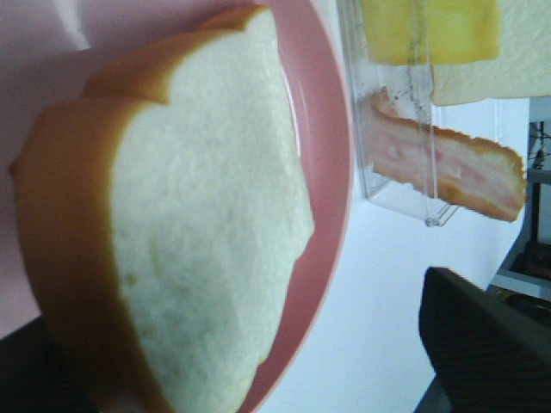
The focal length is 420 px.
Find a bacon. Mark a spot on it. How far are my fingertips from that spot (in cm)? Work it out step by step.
Where the fingertips would meet: at (273, 299), depth: about 12.1 cm
Bacon: at (477, 171), depth: about 21.9 cm
Forward = object depth - fingertip depth = 21.9 - 12.1 = 9.8 cm
Right of the fingertips: about 10.4 cm
Down from the fingertips: about -4.0 cm
Straight-line distance = sqrt(forward^2 + right^2 + down^2) = sqrt(9.8^2 + 10.4^2 + (-4.0)^2) = 14.8 cm
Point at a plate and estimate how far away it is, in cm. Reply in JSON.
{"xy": [56, 40], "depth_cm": 13.2}
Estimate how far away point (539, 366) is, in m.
0.072
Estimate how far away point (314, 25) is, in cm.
17.9
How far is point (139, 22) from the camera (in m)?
0.149
